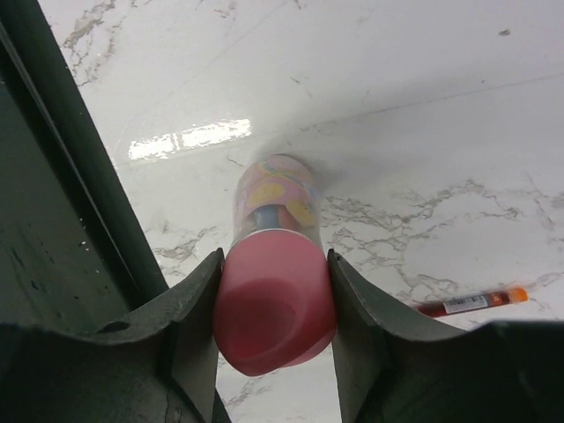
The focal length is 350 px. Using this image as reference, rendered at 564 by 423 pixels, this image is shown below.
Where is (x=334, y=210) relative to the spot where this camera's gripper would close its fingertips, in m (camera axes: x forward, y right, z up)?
(0.081, 0.038, 0.022)

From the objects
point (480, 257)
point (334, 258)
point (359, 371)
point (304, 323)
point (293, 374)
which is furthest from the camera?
point (293, 374)

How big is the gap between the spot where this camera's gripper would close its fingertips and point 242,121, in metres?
0.096

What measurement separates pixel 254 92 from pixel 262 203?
0.075m

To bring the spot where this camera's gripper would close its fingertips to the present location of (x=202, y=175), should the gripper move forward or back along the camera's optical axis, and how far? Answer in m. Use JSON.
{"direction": "forward", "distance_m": 0.073}

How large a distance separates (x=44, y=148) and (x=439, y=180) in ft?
0.827

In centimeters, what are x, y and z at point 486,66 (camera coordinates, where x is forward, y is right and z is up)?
(18.6, 11.2, 7.9)

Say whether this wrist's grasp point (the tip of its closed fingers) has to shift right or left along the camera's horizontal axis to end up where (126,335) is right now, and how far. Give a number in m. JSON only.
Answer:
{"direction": "left", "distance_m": 0.027}

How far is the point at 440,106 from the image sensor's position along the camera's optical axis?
0.196m

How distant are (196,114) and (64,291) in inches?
7.17

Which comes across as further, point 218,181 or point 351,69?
point 218,181

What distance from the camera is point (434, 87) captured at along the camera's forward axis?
0.192 metres

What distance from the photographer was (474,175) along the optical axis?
0.705 feet

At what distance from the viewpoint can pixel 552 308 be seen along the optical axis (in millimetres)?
263

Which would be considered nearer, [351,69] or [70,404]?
[70,404]

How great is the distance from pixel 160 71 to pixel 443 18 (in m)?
0.154

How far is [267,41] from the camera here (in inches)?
7.25

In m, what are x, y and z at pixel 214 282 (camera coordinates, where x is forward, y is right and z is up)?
(0.116, -0.022, -0.024)

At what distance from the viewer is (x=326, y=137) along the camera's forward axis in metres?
0.208

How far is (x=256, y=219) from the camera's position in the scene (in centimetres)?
14.6

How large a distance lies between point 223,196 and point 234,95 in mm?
66

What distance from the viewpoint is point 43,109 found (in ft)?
0.687

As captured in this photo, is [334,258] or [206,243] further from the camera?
[206,243]

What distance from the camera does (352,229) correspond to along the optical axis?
9.31 inches

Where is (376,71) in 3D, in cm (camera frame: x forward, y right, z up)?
(18.9, 5.3, 7.7)

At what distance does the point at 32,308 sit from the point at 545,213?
0.387 metres

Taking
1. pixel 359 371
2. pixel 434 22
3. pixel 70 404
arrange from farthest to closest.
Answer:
1. pixel 434 22
2. pixel 359 371
3. pixel 70 404
